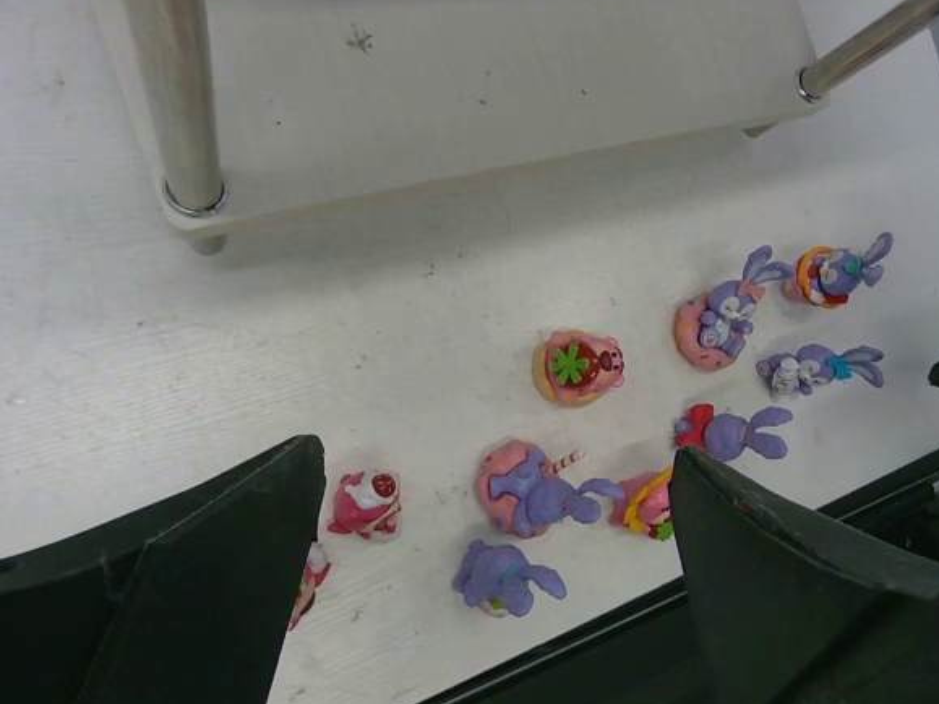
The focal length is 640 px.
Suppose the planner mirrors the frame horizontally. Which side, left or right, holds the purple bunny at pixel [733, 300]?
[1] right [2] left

2

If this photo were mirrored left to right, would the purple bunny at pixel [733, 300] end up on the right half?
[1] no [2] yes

1

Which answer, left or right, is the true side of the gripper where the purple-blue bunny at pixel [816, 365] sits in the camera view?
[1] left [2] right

2

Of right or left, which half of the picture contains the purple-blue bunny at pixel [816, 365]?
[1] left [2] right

2

